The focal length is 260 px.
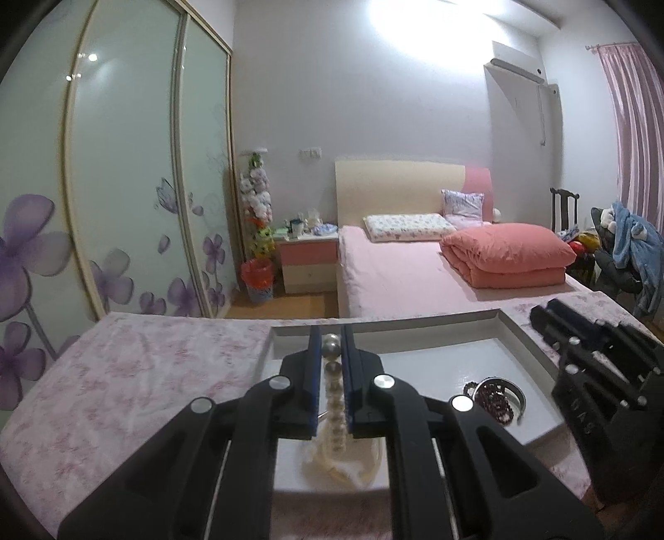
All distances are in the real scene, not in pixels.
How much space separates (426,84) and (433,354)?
2.38 m

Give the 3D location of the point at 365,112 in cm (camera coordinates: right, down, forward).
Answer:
(28.4, -133.0, 184.1)

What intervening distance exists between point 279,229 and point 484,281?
63.09 inches

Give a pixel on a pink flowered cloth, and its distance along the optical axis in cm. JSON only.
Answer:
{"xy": [137, 374], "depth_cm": 25.2}

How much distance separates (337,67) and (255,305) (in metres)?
2.12

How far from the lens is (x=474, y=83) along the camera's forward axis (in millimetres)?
1666

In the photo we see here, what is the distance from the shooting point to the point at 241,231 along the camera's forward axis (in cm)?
211.9

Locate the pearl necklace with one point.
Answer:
(332, 353)

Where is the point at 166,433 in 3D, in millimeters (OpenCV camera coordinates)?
(-47, 46, 50)

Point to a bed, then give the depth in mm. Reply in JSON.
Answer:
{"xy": [399, 270], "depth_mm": 1303}

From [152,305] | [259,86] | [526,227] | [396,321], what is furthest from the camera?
[259,86]

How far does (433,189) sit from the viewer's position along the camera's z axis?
1993 mm

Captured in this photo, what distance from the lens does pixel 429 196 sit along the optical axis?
2013mm

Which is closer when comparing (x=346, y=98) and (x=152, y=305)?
(x=152, y=305)

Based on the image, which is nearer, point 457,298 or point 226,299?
point 457,298

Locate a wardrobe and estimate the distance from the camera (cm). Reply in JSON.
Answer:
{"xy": [125, 166], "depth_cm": 76.1}

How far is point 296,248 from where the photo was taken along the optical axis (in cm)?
189.6

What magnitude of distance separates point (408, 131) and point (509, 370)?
2.16m

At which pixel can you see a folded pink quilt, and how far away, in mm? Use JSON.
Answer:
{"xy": [506, 258], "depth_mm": 967}

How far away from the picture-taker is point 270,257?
2.03m

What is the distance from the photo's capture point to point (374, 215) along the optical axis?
2.08 m

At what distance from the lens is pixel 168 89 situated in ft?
3.07
